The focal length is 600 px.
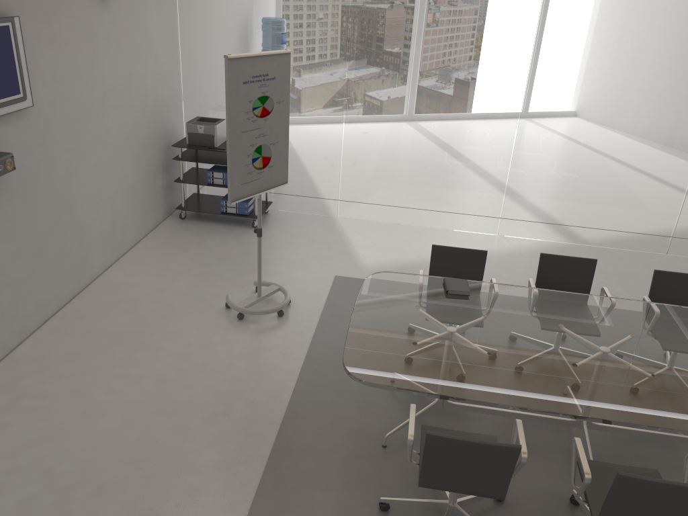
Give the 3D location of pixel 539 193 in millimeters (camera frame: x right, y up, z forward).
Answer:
(2183, 715, 6641)

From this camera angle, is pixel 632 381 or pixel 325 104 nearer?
pixel 632 381

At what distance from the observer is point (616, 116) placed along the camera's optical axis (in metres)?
6.18

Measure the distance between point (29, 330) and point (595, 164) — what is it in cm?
566

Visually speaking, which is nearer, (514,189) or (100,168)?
(100,168)

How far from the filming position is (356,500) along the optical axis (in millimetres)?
3302

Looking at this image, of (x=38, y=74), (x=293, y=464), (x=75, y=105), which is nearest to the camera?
(x=293, y=464)

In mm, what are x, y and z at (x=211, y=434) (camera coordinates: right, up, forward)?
(-826, -1097, 3707)

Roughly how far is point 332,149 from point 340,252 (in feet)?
4.31

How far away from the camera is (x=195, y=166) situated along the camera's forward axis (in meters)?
7.13

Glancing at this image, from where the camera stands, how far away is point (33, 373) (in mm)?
4139

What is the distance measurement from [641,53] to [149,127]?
16.4 ft

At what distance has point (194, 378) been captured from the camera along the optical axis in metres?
4.19

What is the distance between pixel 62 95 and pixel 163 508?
3.19m

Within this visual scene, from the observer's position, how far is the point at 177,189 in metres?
7.00

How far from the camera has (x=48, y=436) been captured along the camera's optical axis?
11.8 feet

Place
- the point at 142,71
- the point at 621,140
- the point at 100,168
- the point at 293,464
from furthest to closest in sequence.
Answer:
1. the point at 621,140
2. the point at 142,71
3. the point at 100,168
4. the point at 293,464

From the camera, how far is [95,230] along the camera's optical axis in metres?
5.31

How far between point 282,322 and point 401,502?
2062 mm

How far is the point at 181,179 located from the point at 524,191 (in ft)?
12.5

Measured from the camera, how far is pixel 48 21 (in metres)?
4.32

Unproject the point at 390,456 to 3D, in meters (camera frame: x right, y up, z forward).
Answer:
(0.28, -1.21, 3.62)

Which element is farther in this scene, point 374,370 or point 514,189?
point 514,189
